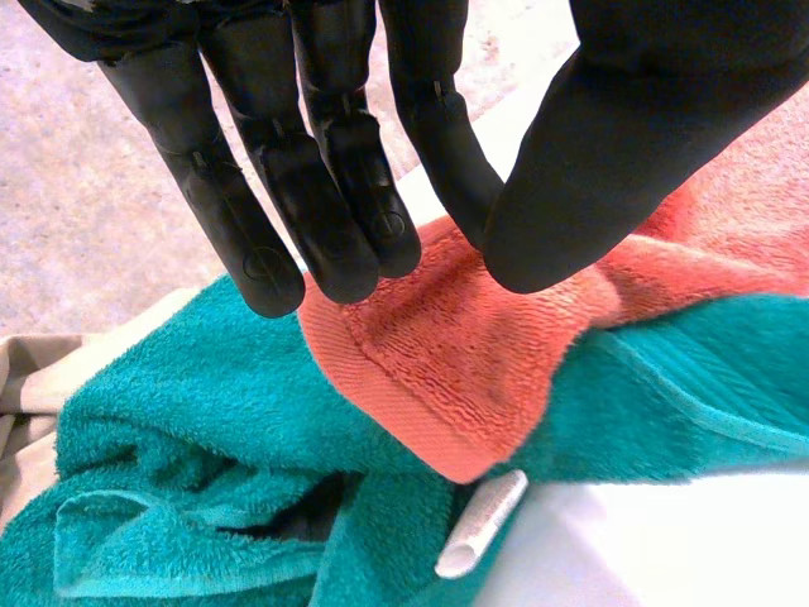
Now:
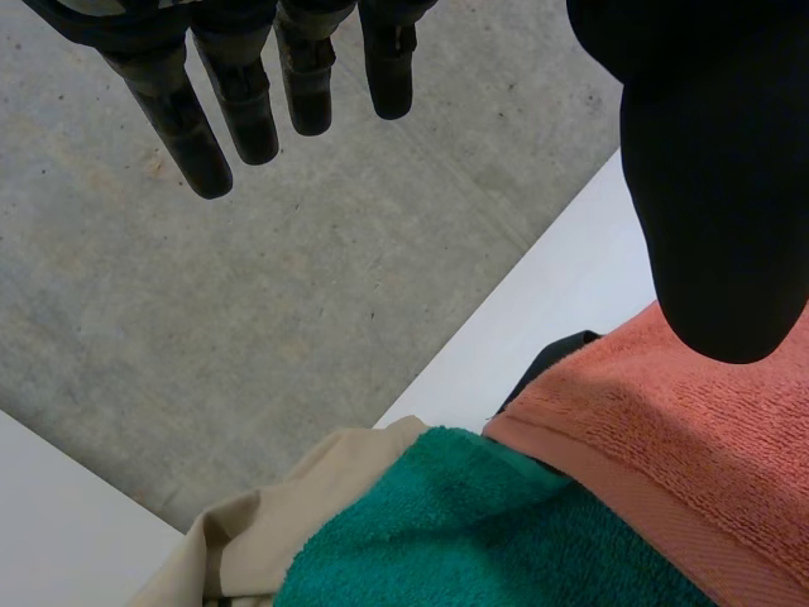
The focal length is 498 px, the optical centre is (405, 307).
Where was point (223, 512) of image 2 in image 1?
[33, 342]
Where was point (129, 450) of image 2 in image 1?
out of view
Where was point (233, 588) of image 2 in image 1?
[33, 405]
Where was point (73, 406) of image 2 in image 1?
out of view
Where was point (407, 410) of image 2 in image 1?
hidden
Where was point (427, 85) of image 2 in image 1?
out of view
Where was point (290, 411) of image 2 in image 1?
[137, 289]
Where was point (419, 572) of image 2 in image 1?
[209, 384]
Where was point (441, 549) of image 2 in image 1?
[234, 369]
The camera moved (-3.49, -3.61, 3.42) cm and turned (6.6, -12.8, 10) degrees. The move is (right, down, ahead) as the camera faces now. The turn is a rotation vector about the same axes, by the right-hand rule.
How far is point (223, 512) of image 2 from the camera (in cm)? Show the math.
Same point in image 1: (33, 342)
Lens distortion: small
With the camera's turn undone = (33, 342) rotated by (-6.6, 12.8, -10) degrees = (193, 441)
Parallax in y = 441 - 512 = -71 px
Pixels from centre = 441 - 307 = 134 px
Depth = (focal length * move down - pixels from centre * move ahead) / parallax = (498 * (-3.61) - 134 * 3.42) / (-71) = (-1797.78 - 458.28) / (-71) = -2256.06 / (-71) = 31.8 cm
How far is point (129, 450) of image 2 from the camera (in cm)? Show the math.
Same point in image 1: out of view, so can't triangulate
Estimated depth: about 59.6 cm
